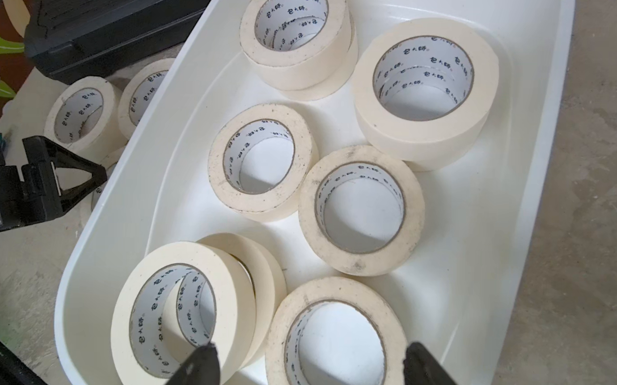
> What is the depth value of the spot at pixel (x=11, y=260)?
A) 40.3 centimetres
B) 62.5 centimetres
A)
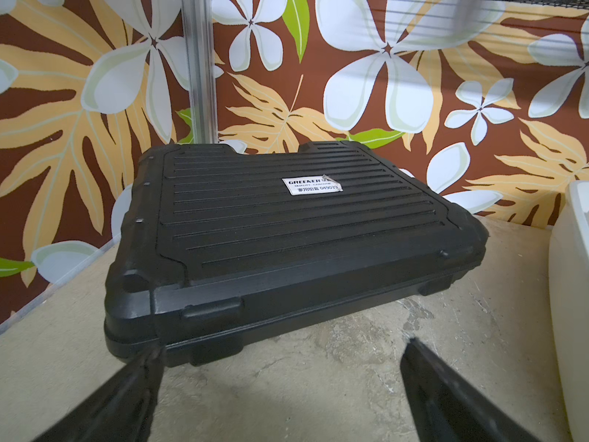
> What is the depth value of the spot at pixel (x=131, y=293)?
A) 15.5 centimetres
B) 22.4 centimetres
C) 10.7 centimetres
D) 32.6 centimetres
A)
